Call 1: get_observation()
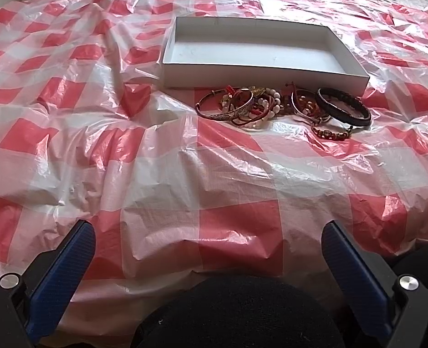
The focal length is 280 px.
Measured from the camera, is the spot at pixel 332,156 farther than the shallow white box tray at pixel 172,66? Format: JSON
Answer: {"answer": false}
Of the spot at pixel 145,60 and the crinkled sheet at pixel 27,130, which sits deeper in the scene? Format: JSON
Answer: {"answer": "spot at pixel 145,60"}
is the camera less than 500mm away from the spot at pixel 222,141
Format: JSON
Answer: {"answer": true}
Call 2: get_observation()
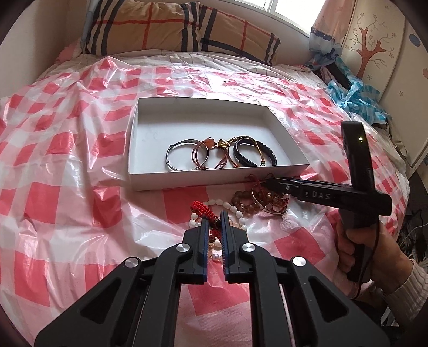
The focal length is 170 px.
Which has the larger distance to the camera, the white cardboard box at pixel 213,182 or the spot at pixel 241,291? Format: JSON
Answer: {"answer": "white cardboard box at pixel 213,182"}
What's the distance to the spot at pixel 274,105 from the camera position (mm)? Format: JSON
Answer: {"answer_mm": 431}
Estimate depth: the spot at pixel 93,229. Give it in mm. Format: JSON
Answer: {"answer_mm": 148}
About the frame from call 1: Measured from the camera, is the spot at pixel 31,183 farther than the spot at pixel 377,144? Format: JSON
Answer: {"answer": false}
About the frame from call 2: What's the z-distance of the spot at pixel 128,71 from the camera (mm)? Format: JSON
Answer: {"answer_mm": 462}
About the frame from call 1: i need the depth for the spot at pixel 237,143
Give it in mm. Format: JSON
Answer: {"answer_mm": 241}
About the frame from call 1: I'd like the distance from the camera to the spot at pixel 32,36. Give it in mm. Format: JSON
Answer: {"answer_mm": 469}
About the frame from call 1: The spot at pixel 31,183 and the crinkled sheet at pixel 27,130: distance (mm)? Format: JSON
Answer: {"answer_mm": 76}
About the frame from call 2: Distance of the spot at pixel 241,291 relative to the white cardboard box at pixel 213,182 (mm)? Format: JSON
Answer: {"answer_mm": 141}
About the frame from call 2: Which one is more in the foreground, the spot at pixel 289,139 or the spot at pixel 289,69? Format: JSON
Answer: {"answer": "spot at pixel 289,139"}
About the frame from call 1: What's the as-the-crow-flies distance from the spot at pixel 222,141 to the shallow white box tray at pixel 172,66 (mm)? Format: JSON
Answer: {"answer_mm": 148}
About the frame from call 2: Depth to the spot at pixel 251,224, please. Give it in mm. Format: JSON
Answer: {"answer_mm": 198}
